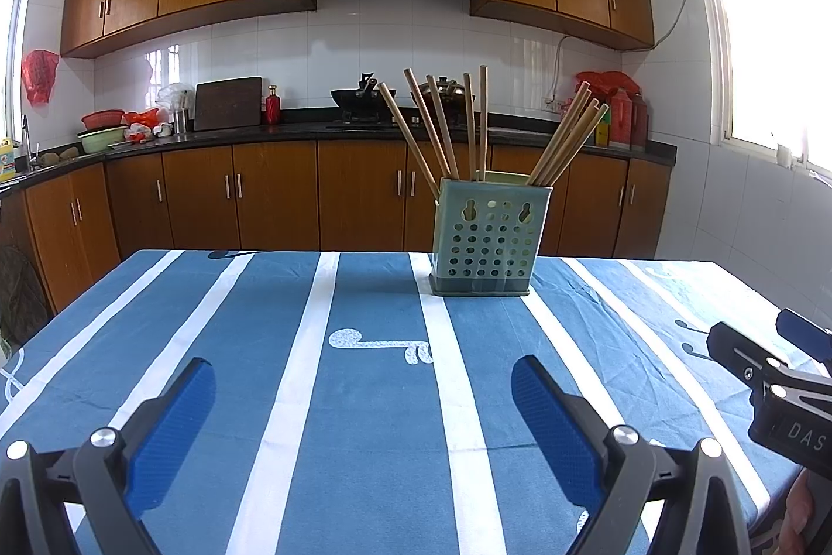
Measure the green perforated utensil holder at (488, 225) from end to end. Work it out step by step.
Real size ≈ 15.7 cm
Edge pixels: (486, 295), (495, 171)
Apparent size = √((495 - 486)² + (295 - 171)²) = 124 px
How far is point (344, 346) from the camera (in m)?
0.343
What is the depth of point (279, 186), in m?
1.539
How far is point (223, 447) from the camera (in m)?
0.220
